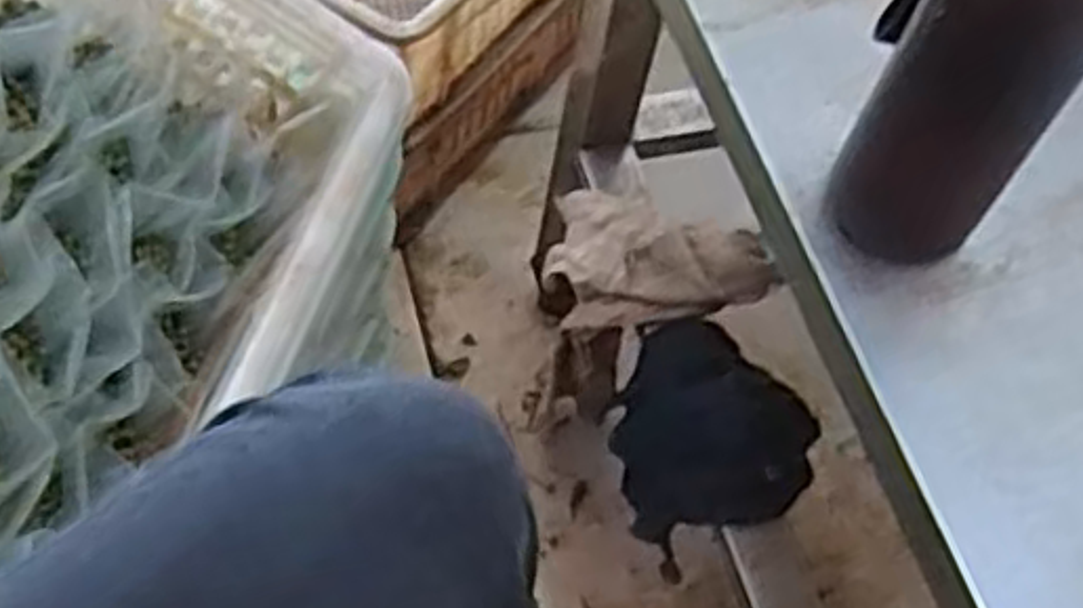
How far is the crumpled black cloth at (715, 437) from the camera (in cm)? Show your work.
Endpoints: (672, 319), (672, 558)
Actual size ≈ 14.5 cm
Size in the image = 558 - 319 = 239 px
Focal length ≈ 1280 px
Depth = focal length · actual size / size in the image = 1280 · 14.5 / 239 = 77.7 cm
